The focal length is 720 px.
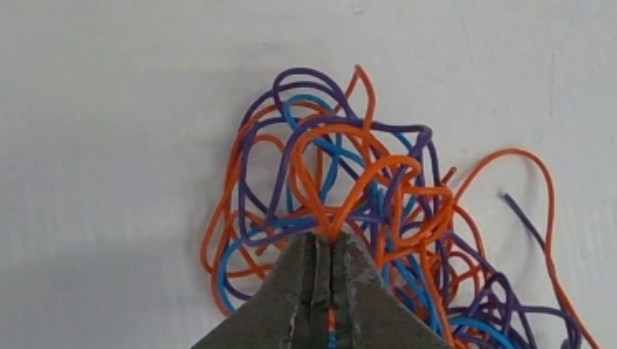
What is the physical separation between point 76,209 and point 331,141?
0.278 ft

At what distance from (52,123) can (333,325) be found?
15.8 centimetres

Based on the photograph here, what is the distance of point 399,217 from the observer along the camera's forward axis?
23.1 cm

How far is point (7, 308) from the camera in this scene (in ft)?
0.734

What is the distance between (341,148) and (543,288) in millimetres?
91

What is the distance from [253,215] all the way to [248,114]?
3.4 centimetres

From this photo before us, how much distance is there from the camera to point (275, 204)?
0.235m

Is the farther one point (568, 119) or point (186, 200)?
point (568, 119)

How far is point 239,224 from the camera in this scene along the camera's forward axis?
23.7cm

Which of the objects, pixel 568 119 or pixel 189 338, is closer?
pixel 189 338

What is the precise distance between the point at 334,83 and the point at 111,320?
106 millimetres

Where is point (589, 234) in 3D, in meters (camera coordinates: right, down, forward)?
(0.104, 0.022, 0.267)

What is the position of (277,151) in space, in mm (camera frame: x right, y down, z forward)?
(-11, -8, 245)

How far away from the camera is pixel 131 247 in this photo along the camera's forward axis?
233 millimetres

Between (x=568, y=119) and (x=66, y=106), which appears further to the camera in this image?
(x=568, y=119)

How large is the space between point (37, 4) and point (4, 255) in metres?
0.080

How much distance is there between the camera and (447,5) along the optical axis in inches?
10.49

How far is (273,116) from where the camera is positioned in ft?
0.807

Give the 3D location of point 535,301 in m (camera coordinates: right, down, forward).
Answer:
(0.081, 0.046, 0.260)

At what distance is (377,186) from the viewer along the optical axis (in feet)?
0.792

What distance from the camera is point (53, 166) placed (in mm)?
231
